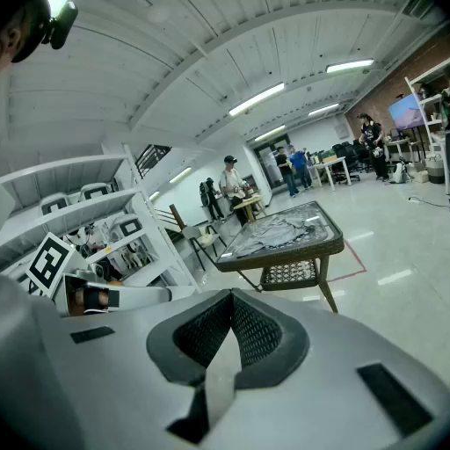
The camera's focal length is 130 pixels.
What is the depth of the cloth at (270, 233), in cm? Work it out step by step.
Actual size ≈ 38.7 cm
Edge pixels: (235, 250), (302, 219)
Size in the image = √((302 - 235)² + (250 - 219)²) = 74 px
Distance from the camera = focal length · actual size / size in the image = 130 · 38.7 / 74 = 68.0 cm
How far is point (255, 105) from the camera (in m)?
2.323
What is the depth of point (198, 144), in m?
3.559
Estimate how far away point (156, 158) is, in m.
4.321
